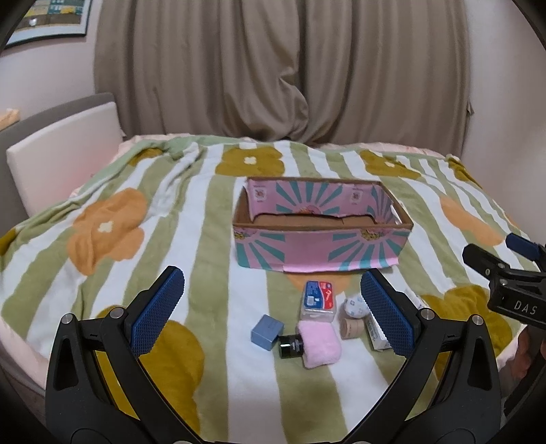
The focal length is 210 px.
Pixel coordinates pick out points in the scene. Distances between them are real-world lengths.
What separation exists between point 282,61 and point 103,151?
89.6 cm

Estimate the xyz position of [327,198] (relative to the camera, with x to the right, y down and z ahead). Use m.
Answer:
(0.122, -0.026, 0.466)

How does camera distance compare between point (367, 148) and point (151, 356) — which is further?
point (367, 148)

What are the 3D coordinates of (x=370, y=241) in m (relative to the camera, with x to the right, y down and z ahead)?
(0.162, 0.052, 0.327)

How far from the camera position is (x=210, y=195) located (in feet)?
1.773

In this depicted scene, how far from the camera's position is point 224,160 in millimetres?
758

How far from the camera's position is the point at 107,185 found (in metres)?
0.483

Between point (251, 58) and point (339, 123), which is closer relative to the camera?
point (251, 58)

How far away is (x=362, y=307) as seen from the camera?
0.868 ft

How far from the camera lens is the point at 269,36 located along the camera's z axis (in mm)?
686

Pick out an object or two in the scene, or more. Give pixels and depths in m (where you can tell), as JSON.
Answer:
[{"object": "pink cloth", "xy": [319, 343], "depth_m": 0.236}, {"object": "dark jar", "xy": [290, 346], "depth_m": 0.242}, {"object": "pale padded headboard", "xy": [65, 154]}, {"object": "tan tape roll", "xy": [352, 329], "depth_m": 0.258}, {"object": "blue cube box", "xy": [267, 332], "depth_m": 0.254}, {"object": "patterned sock ball", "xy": [356, 307], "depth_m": 0.265}]

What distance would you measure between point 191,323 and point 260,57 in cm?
96.7

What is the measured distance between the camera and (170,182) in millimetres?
565

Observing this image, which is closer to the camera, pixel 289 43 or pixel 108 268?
pixel 108 268

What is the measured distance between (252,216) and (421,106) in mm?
1167

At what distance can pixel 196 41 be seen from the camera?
0.700 meters

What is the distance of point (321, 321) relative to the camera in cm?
27.3

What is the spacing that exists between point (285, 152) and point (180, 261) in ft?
1.902
